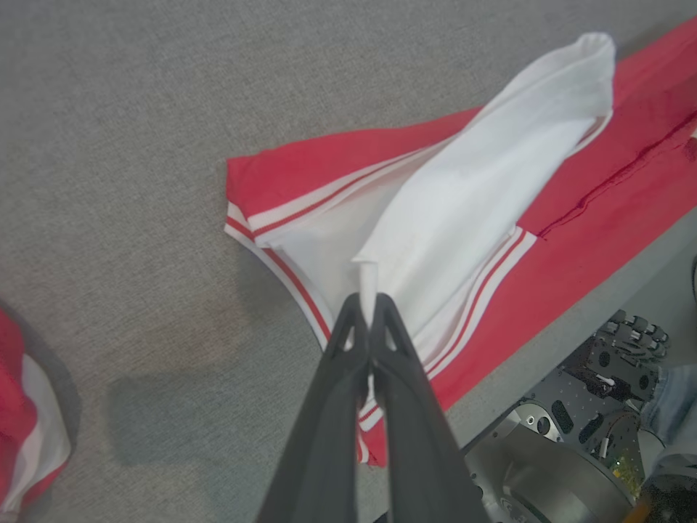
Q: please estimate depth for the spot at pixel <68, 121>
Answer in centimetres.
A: 17.4 cm
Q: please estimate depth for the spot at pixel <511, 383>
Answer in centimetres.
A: 23.3 cm
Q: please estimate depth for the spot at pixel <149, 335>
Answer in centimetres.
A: 17.8 cm
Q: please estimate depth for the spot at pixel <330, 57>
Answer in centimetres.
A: 20.2 cm
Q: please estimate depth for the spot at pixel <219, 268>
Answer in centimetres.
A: 18.5 cm
